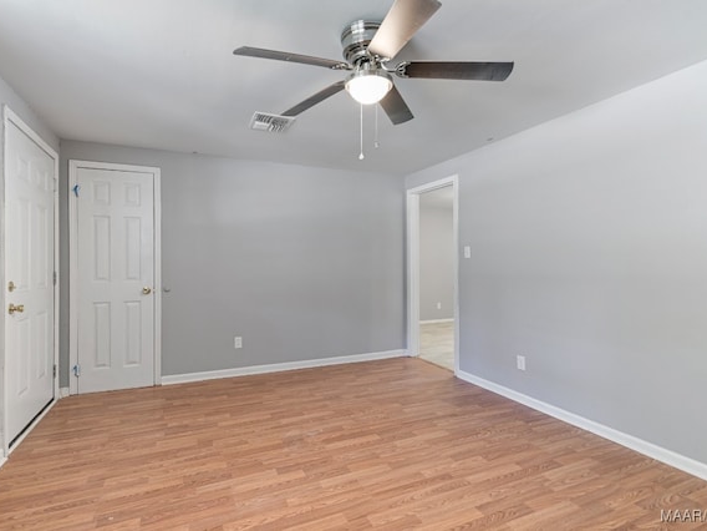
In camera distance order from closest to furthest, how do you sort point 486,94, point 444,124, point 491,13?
point 491,13 < point 486,94 < point 444,124

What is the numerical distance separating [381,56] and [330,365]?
3437mm

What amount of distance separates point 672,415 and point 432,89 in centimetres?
247

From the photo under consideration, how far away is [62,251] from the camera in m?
3.29

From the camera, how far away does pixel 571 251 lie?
288cm

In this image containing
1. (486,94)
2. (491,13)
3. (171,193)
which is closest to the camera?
(491,13)

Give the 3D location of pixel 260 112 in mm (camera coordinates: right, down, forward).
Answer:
(-680, -1115, 2734)

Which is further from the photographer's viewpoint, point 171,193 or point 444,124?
point 171,193

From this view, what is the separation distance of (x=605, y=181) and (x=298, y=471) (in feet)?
9.04

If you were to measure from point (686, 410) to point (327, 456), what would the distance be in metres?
2.13

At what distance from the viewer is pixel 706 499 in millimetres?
1974

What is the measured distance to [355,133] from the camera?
3.24 metres

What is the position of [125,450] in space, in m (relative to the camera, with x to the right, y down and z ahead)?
(-1.46, 1.18, 2.36)

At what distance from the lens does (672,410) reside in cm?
232

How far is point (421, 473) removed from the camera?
7.08 ft

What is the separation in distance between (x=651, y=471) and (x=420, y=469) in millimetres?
1333

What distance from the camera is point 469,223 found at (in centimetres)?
383

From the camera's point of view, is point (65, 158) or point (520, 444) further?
point (65, 158)

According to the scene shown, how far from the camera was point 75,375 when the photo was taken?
3329 mm

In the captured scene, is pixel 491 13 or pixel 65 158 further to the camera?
pixel 65 158

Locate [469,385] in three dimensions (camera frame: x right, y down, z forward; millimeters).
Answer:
(1133, 1173, 3712)

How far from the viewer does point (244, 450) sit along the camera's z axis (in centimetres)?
238

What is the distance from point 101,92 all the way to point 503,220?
326cm
